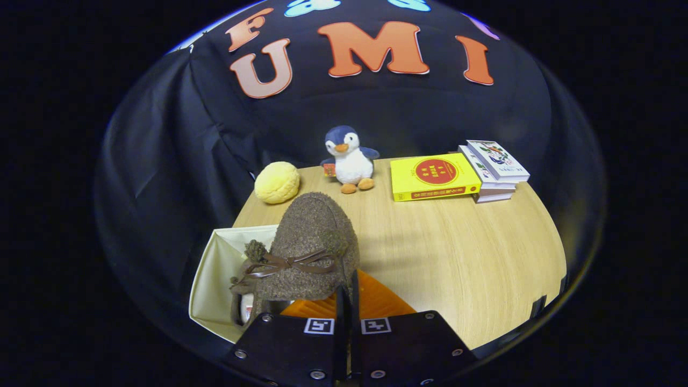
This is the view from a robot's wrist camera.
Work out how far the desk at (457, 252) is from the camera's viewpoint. 13.4 inches
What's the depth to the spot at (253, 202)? 24.6 inches
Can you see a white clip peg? nope
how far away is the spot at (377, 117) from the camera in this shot 24.1 inches
